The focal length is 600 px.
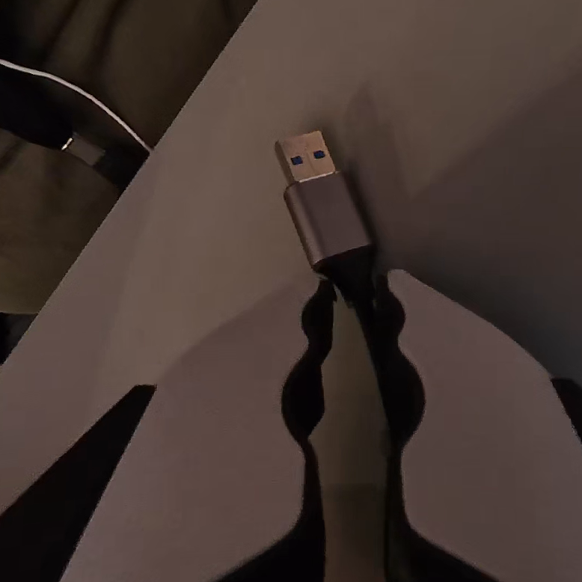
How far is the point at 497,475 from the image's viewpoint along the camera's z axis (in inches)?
2.97

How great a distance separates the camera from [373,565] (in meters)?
0.139

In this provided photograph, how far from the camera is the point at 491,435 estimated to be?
3.23 inches

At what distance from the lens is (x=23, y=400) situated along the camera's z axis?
208mm

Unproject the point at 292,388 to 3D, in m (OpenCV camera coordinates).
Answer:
(0.001, 0.016, 0.096)

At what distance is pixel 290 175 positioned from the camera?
0.149m

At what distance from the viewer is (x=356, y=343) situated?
0.149 m

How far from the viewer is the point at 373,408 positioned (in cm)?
14.5

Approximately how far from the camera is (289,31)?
0.173 metres

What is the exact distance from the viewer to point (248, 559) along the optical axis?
0.224 feet
